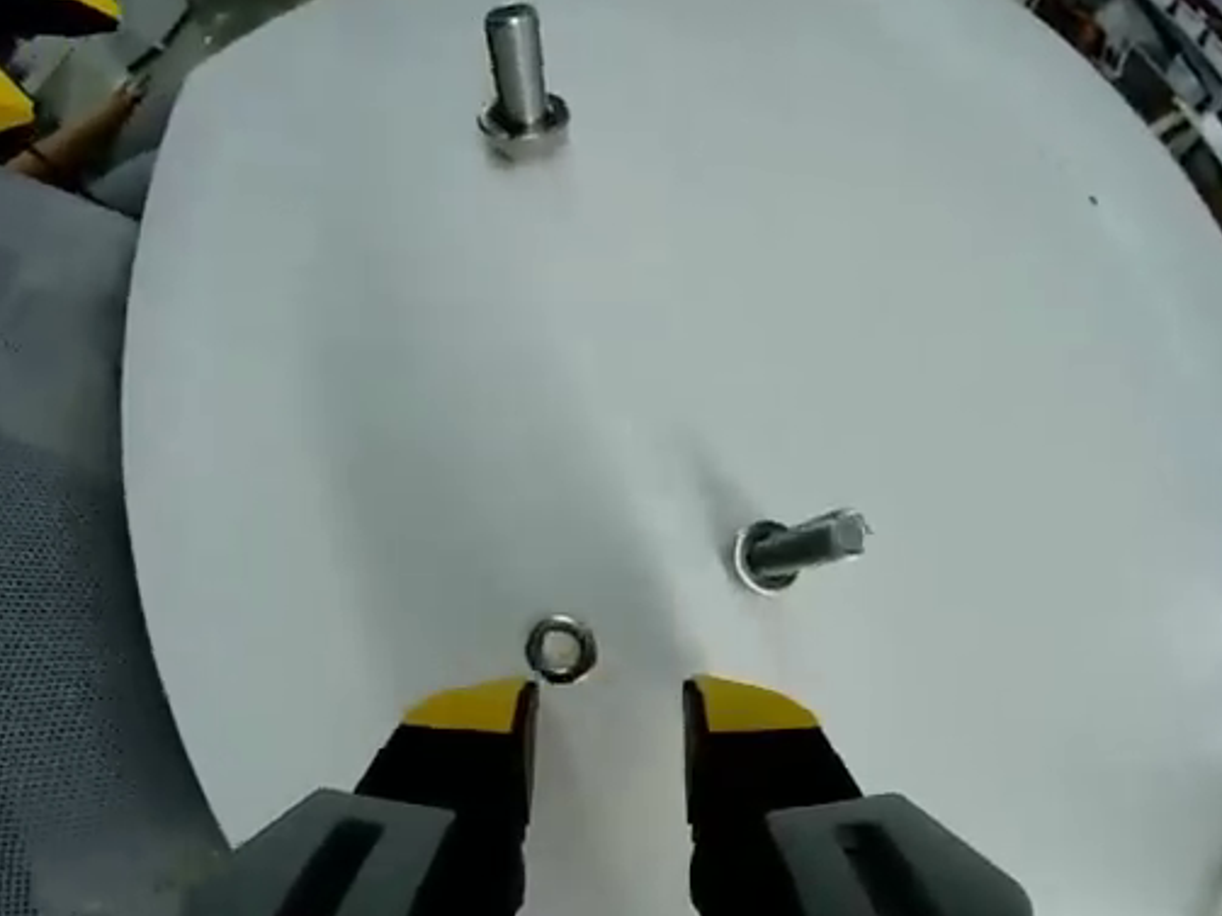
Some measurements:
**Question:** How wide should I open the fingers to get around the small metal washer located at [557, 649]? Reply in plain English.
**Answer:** Something like 2.0 cm.

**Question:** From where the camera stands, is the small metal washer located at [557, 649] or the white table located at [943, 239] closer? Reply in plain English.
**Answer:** The small metal washer is in front.

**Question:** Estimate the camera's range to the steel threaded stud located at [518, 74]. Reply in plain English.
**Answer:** Its depth is about 14.9 cm.

